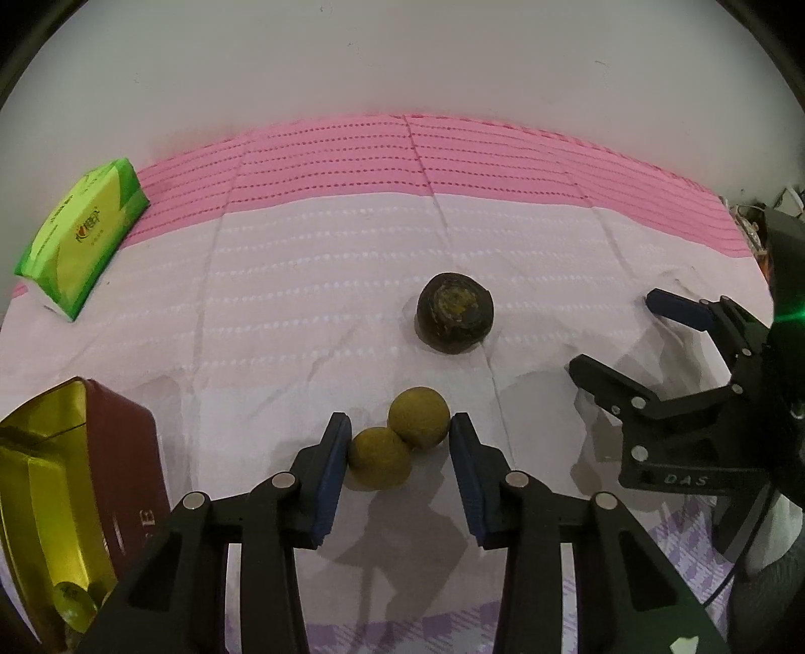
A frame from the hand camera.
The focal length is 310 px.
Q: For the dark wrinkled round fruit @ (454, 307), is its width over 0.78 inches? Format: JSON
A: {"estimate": true}
